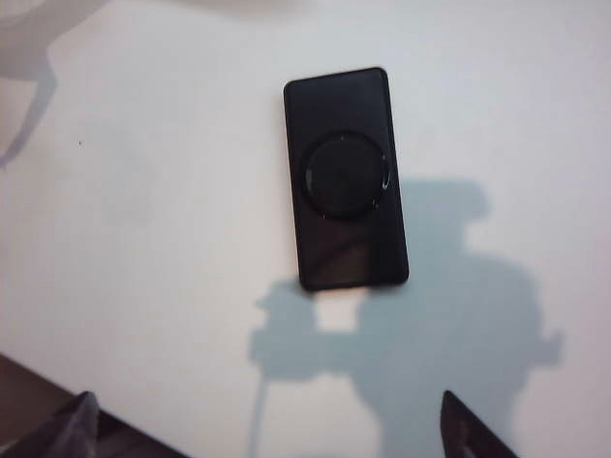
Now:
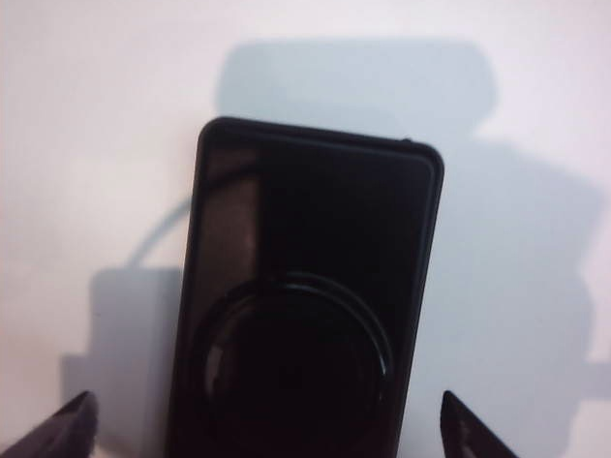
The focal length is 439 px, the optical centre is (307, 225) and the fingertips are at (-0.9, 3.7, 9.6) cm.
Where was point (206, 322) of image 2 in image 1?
[302, 161]
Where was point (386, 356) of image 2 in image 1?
[383, 153]
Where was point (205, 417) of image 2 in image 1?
[310, 202]
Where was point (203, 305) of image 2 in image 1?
[299, 153]
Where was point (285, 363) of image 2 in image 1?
[339, 168]
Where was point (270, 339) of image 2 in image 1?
[331, 159]
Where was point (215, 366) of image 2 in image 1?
[310, 178]
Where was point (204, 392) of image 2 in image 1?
[307, 190]
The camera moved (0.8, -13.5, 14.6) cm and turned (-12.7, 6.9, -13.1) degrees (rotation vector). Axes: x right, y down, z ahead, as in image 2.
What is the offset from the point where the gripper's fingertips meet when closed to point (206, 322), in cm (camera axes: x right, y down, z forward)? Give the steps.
Same point in image 1: (302, 161)
Lens distortion: small
With the camera's turn undone = (302, 161) rotated by (12.7, -6.9, 13.1) degrees = (274, 51)
Shift in y = 51 − 322 = -271 px
Pixels from centre = 51 − 225 = -174 px
Depth = (focal length × move down − pixels from centre × move ahead) / shift = (439 × (-13.5) − (-174) × 14.6) / (-271) = (-5926.5 − (-2540.4)) / (-271) = -3386.1 / (-271) = 12.5 cm
Right of the camera = (x − centre x) × depth / focal length = (206 − 307) × 12.5 / 439 = -2.9 cm
Down from the camera = (y − centre y) × depth / focal length = (322 − 225) × 12.5 / 439 = 2.8 cm
From the fingertips = (right, down, depth) − fingertips = (-2.9, 2.8, 12.5) − (-0.9, 3.7, 9.6) = (-2.0, -0.9, 2.9) cm
Would closing now pinch that exact spot? no
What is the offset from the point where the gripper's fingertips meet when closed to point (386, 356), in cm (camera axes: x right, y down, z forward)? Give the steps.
Same point in image 1: (383, 153)
Lens distortion: small
With the camera's turn undone = (383, 153) rotated by (12.7, -6.9, 13.1) degrees = (359, 65)
Shift in y = 65 − 356 = -291 px
Pixels from centre = 65 − 225 = -160 px
Depth = (focal length × move down − pixels from centre × move ahead) / shift = (439 × (-13.5) − (-160) × 14.6) / (-291) = (-5926.5 − (-2336)) / (-291) = -3590.5 / (-291) = 12.3 cm
Right of the camera = (x − centre x) × depth / focal length = (386 − 307) × 12.3 / 439 = 2.2 cm
Down from the camera = (y − centre y) × depth / focal length = (356 − 225) × 12.3 / 439 = 3.7 cm
From the fingertips = (right, down, depth) − fingertips = (2.2, 3.7, 12.3) − (-0.9, 3.7, 9.6) = (3.1, 0.0, 2.7) cm
Would closing now pinch that exact spot? no
